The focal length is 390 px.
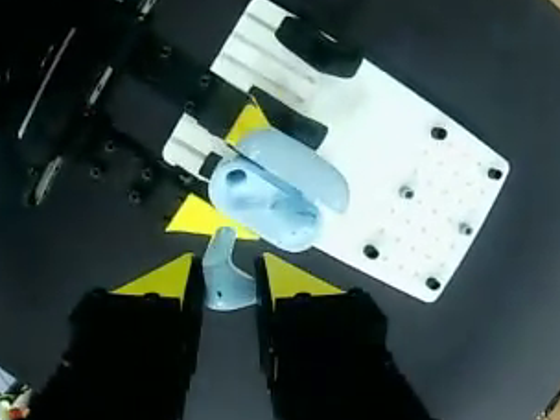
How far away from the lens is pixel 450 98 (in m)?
0.328

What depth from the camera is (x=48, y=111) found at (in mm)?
140

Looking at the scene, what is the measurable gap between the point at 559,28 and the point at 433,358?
39.3 centimetres

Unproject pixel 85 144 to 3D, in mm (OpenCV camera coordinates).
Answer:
(-82, -25, 150)

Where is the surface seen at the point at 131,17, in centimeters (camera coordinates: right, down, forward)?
(-5.9, -7.5, 13.3)

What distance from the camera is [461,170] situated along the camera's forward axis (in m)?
0.339

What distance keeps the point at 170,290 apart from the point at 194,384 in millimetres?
330

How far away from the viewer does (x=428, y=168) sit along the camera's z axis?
0.334 meters

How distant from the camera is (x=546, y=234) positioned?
38.1 cm

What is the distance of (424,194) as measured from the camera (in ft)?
1.112

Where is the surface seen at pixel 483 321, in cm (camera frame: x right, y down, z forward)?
(23.2, 14.0, 39.5)

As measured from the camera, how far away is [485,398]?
0.433m

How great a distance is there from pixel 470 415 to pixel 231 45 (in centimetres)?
54.4

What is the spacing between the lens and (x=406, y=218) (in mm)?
342

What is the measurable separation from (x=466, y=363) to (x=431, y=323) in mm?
98

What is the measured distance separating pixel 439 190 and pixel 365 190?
0.074m

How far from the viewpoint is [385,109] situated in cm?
31.6

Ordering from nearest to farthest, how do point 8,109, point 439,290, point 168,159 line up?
point 8,109, point 168,159, point 439,290

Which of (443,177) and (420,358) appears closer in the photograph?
(443,177)

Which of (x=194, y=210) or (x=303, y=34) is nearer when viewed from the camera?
(x=194, y=210)

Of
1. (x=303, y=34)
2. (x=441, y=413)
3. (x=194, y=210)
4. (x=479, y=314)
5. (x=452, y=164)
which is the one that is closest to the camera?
(x=194, y=210)

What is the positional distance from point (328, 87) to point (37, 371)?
0.425 m

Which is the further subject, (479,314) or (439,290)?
(479,314)
